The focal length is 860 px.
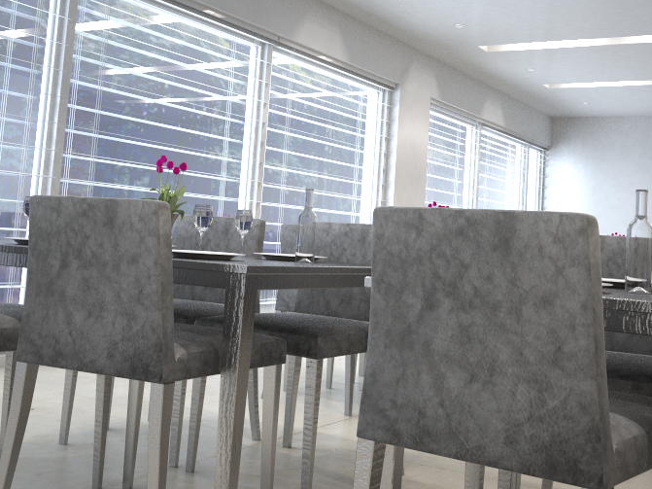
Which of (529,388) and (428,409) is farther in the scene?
(428,409)

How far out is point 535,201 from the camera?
36.6 feet

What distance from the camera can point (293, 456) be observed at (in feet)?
9.40

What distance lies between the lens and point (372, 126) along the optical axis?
7.47 meters

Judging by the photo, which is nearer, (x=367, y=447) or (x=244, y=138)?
(x=367, y=447)

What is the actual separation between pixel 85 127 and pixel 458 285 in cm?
387

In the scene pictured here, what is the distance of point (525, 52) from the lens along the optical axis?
7572mm

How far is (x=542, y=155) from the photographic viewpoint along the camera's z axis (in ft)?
36.2

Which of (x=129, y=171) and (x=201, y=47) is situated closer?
(x=129, y=171)

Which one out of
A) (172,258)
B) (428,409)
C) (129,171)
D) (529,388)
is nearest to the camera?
(529,388)

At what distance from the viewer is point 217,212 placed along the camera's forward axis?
579cm

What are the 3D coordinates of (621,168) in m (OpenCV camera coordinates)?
(3.72, -0.95, 10.61)

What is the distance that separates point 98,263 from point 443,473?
1371mm

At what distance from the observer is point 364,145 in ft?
24.2

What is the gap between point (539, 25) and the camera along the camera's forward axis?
6609 millimetres

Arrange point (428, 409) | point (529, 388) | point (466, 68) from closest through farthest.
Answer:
point (529, 388)
point (428, 409)
point (466, 68)

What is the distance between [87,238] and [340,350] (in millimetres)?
815

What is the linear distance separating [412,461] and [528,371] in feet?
5.59

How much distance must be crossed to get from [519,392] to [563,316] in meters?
0.13

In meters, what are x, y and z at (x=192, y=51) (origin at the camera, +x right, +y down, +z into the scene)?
(-0.86, -1.24, 5.48)

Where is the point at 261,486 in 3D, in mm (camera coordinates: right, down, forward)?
(-157, 598, 2223)

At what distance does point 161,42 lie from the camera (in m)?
5.24

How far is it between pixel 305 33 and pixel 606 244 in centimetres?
431
